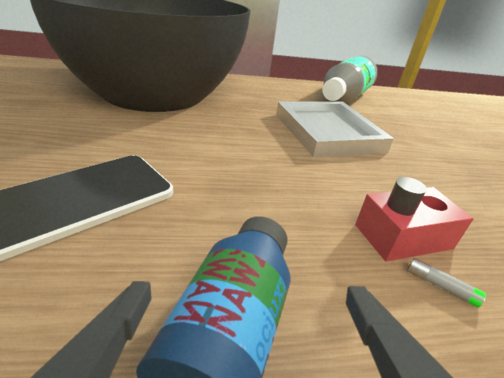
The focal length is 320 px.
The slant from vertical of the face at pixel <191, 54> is 16 deg.
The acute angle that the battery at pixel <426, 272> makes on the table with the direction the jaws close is 36 deg.
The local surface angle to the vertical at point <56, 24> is 9 deg.
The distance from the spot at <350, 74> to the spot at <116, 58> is 12.2 inches.
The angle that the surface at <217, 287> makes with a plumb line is 79 deg.
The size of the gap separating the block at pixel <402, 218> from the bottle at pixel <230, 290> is 3.0 inches.
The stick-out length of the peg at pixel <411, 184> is 0.8 inches.
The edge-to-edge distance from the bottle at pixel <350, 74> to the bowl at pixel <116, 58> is 5.0 inches.
